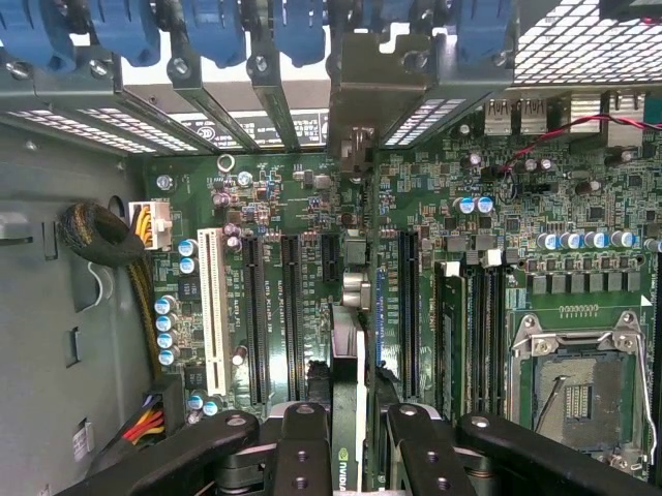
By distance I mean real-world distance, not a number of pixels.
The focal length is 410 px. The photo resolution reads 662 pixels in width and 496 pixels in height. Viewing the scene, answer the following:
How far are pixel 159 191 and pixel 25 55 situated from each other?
12.1 centimetres

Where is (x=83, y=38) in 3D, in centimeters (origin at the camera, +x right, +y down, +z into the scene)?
(-6.0, -5.2, 9.8)

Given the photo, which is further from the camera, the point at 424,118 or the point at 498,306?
the point at 498,306

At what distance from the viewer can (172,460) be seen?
0.269 feet

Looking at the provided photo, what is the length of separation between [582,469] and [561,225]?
169mm

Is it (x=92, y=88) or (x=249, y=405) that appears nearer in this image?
(x=92, y=88)

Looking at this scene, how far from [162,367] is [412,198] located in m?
0.16

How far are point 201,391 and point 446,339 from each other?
0.445 ft

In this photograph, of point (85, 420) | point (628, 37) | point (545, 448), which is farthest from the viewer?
point (85, 420)

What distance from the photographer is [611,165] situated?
21.4 cm

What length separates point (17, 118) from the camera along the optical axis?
12.0 centimetres

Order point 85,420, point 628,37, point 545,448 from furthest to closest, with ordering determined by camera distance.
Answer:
point 85,420, point 628,37, point 545,448

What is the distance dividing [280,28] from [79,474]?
0.18 meters

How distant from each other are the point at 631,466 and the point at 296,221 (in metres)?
0.23

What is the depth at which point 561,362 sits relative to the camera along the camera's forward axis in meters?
0.22

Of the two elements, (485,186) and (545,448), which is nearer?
(545,448)

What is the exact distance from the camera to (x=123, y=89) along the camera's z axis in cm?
10.5

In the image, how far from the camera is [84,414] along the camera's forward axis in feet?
0.54

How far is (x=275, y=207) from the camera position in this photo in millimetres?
214

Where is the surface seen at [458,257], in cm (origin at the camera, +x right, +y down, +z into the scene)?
(6.9, 0.3, 21.8)

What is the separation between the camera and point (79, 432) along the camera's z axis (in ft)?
0.53

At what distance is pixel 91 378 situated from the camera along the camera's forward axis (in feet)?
0.56

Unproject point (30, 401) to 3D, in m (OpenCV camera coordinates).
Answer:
(-0.101, 0.050, 0.135)
